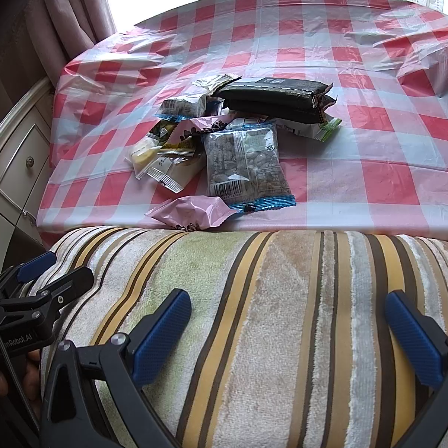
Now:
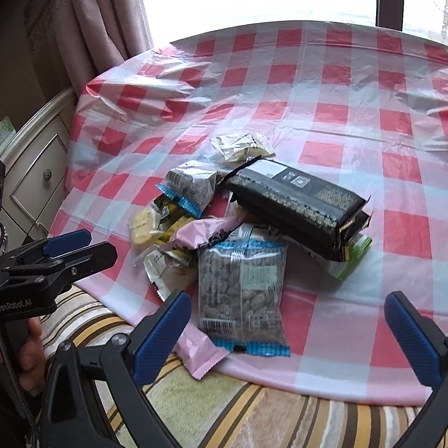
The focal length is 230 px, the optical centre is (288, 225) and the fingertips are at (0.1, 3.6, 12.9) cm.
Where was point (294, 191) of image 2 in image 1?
[274, 85]
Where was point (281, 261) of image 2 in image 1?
[273, 133]
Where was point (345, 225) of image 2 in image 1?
[319, 94]
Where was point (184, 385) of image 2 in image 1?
[203, 236]
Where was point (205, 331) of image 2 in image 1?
[217, 195]
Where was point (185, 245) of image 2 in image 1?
[194, 126]
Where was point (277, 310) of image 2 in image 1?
[278, 162]
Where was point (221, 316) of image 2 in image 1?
[230, 178]
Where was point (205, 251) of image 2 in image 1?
[209, 135]
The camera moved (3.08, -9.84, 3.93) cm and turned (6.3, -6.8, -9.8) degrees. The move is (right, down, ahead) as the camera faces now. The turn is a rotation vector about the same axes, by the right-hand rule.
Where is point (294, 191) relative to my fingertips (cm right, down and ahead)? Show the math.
Same point in image 1: (274, 85)
Lens distortion: too large to triangulate
Depth ≈ 19.2 cm
Right of the camera = (x - centre x) × depth / focal length = (294 - 288) × 19.2 / 230 = 0.5 cm
Down from the camera = (y - centre y) × depth / focal length = (191 - 225) × 19.2 / 230 = -2.8 cm
From the fingertips = (right, down, depth) - fingertips = (0.5, -2.8, 19.2) - (0.1, 3.6, 12.9) = (0.4, -6.4, 6.3) cm
Would closing now pinch that exact spot? no
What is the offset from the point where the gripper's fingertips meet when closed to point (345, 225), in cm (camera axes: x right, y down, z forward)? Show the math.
Same point in image 1: (319, 94)
Lens distortion: too large to triangulate
Depth ≈ 16.9 cm
Right of the camera = (x - centre x) × depth / focal length = (345 - 288) × 16.9 / 230 = 4.2 cm
Down from the camera = (y - centre y) × depth / focal length = (225 - 225) × 16.9 / 230 = 0.0 cm
From the fingertips = (right, down, depth) - fingertips = (4.2, 0.0, 16.9) - (0.1, 3.6, 12.9) = (4.1, -3.6, 4.0) cm
Would closing now pinch that exact spot? no
